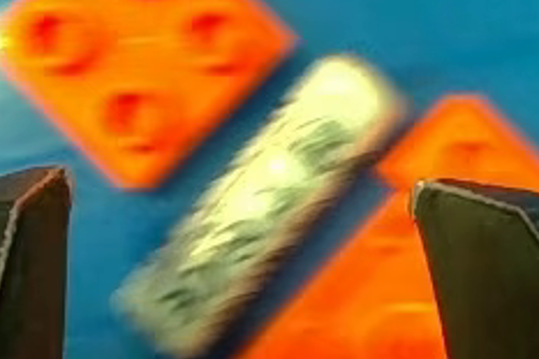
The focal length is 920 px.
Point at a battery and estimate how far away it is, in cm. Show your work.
Location: (338, 116)
Edges: (147, 338), (375, 73)
Size in the image = √((375 − 147)² + (338 − 73)²) = 350 px
Physical size ≈ 5.1 cm
Depth = focal length × physical size ÷ size in the image = 920 × 5.1 ÷ 350 = 13.4 cm
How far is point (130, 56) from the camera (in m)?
0.135
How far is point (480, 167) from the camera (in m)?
0.133
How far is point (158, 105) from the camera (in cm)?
13.4
